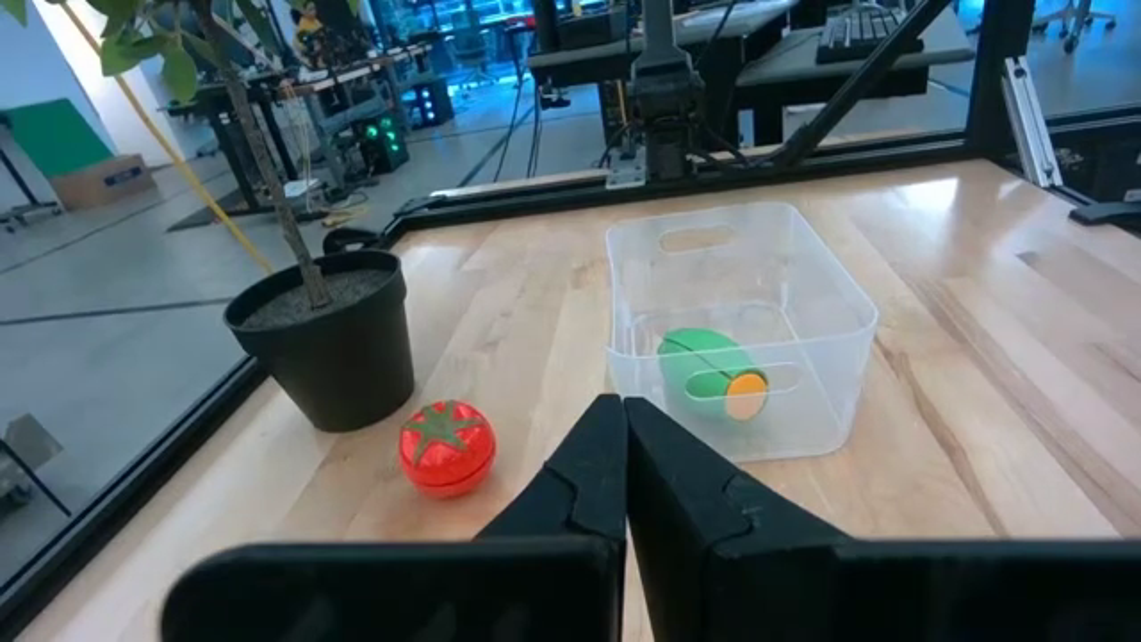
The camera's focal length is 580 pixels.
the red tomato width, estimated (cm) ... 5.3
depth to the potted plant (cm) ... 35.0
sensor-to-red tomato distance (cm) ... 32.3
